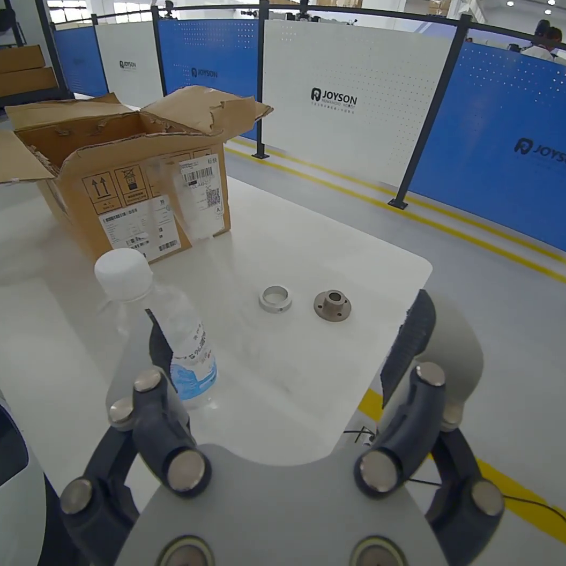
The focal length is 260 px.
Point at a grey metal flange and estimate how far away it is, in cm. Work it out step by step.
Location: (332, 306)
Edge pixels: (313, 306), (350, 306)
Size in the image = 350 - 313 = 37 px
Actual size ~ 5.4 cm
Depth = focal length * actual size / size in the image = 260 * 5.4 / 37 = 37.9 cm
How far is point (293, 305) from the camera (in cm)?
38.3
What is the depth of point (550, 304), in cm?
133.1
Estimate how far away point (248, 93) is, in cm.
209.8
